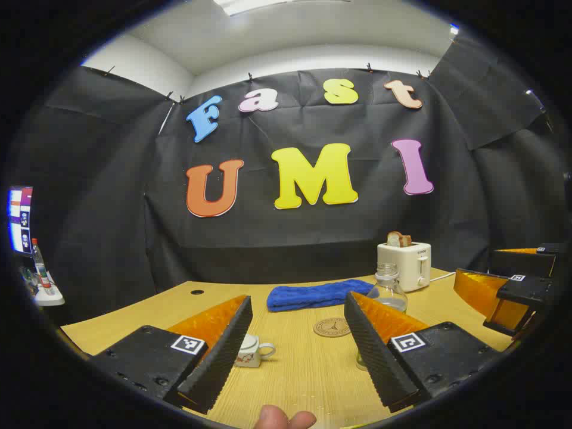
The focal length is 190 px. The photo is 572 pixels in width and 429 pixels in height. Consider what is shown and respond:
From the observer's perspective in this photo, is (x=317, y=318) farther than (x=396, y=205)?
No

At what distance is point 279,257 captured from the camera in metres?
0.734

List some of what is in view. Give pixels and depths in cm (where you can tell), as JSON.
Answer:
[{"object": "round coaster", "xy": [332, 327], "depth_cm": 34.1}, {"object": "water bottle", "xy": [388, 292]}, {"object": "wooden table", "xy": [302, 375]}, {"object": "little teapot", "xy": [250, 350], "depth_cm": 20.3}, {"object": "blue towel", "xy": [319, 295], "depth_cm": 49.6}]

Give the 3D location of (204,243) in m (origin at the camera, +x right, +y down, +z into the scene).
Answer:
(-0.368, 0.144, 0.788)

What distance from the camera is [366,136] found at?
73.8 cm

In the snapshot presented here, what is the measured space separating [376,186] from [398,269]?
0.388 meters

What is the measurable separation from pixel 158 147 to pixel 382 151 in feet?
3.998

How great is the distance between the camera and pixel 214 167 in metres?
0.850

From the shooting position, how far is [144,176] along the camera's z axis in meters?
0.828

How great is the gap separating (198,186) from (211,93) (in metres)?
0.765

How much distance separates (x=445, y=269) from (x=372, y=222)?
0.444 metres

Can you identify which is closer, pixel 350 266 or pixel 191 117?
pixel 350 266

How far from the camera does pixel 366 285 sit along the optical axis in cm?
51.2

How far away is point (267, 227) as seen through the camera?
2.490 ft

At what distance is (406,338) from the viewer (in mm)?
57

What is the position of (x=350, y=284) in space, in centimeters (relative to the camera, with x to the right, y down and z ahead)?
(20.4, 25.4, 54.5)

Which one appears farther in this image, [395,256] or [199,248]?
[199,248]

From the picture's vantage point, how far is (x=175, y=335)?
0.064 metres
